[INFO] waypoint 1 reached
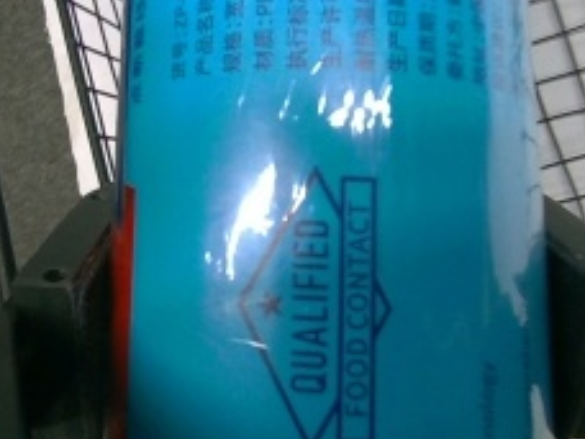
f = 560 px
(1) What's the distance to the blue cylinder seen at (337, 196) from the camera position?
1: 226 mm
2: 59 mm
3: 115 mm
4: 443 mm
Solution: 2
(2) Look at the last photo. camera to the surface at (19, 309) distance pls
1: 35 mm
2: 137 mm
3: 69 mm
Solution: 3
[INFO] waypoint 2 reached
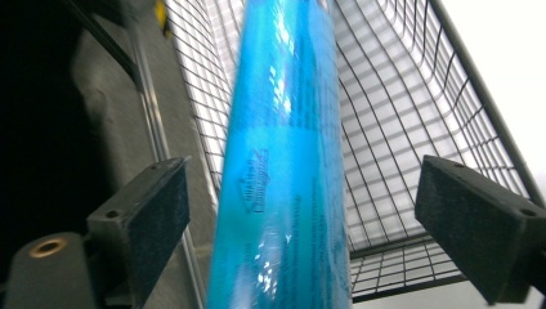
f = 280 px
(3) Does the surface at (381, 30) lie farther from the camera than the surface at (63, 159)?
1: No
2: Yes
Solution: 1
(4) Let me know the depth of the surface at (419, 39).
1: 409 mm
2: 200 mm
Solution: 2
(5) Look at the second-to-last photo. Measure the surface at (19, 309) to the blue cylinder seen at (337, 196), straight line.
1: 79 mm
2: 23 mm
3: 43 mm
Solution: 3
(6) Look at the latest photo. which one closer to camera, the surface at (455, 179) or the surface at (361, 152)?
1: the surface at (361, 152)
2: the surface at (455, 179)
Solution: 2
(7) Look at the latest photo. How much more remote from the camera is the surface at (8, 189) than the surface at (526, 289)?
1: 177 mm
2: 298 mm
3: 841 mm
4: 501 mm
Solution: 3
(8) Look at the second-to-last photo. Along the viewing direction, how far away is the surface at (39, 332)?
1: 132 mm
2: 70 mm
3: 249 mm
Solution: 2
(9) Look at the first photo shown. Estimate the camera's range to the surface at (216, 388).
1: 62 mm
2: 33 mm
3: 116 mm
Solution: 1
